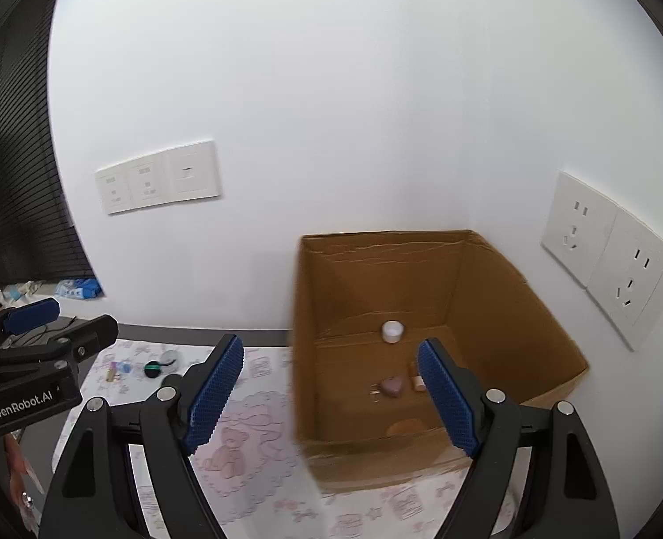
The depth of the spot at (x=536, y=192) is 0.242 m.
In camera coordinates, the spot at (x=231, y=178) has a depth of 0.367 m.
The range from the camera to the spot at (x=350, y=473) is 0.192 m.
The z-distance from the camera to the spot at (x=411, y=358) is 0.446 m.
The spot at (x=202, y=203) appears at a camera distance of 0.386 m.
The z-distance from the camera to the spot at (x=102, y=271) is 0.451 m.
